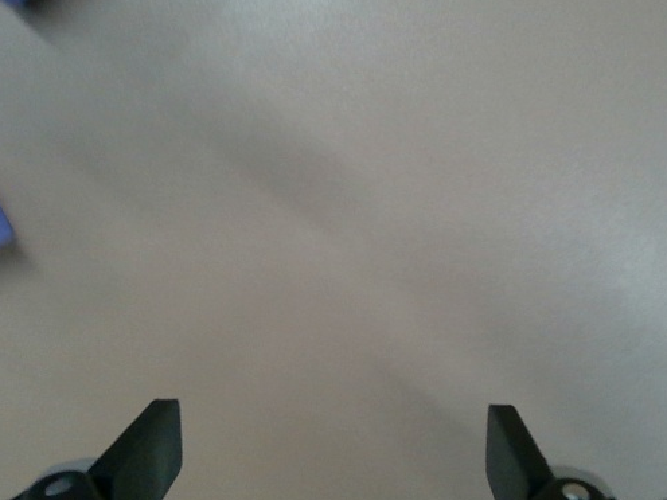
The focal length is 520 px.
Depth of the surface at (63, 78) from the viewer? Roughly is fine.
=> 31 centimeters
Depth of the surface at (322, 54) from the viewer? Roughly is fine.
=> 29 centimeters
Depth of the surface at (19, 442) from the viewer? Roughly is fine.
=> 37 centimeters
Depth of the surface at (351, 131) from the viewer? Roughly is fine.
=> 29 centimeters
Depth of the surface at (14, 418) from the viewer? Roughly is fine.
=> 37 centimeters
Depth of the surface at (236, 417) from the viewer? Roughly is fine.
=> 34 centimeters
